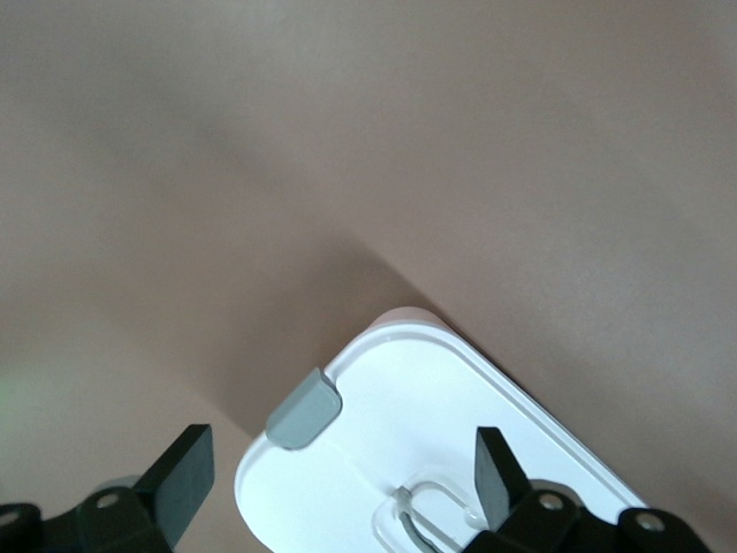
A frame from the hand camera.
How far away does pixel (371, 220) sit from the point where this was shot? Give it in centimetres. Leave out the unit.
44.1
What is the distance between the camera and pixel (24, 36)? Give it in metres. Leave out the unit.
0.428
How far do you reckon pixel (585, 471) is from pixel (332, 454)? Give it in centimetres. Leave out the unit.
18.5
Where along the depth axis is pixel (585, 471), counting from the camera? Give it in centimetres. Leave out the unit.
32.3
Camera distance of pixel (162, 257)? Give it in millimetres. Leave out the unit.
465
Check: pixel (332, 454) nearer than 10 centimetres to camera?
no
